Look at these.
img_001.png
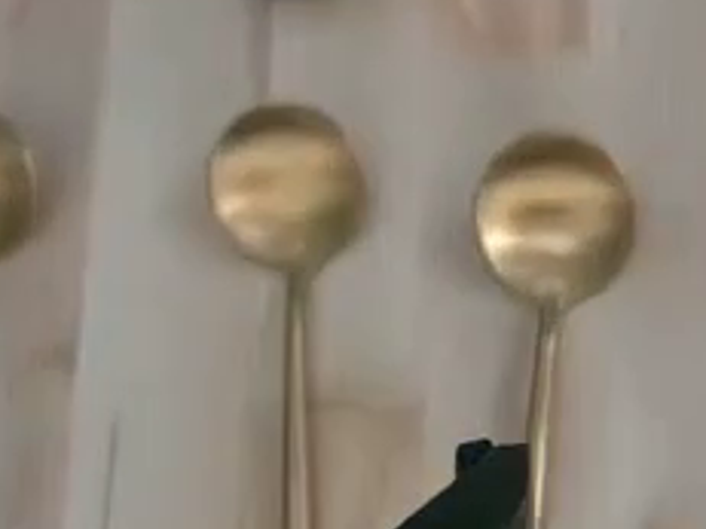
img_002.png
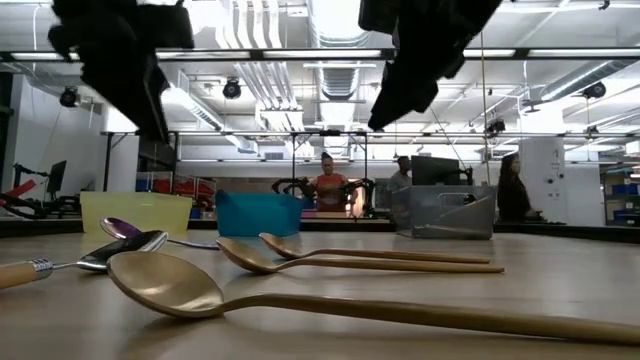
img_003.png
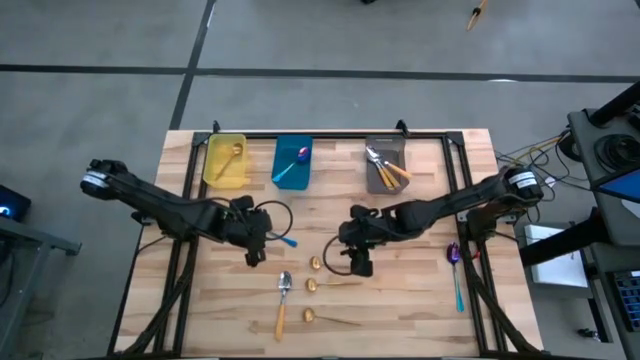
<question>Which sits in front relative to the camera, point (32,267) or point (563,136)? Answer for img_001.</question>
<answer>Point (563,136)</answer>
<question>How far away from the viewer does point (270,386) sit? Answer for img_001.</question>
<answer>Roughly 255 mm</answer>
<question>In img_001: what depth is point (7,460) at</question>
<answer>Roughly 269 mm</answer>
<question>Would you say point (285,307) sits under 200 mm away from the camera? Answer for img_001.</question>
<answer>No</answer>
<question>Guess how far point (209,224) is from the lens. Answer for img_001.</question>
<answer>Roughly 274 mm</answer>
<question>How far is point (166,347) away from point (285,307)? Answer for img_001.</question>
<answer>Roughly 32 mm</answer>
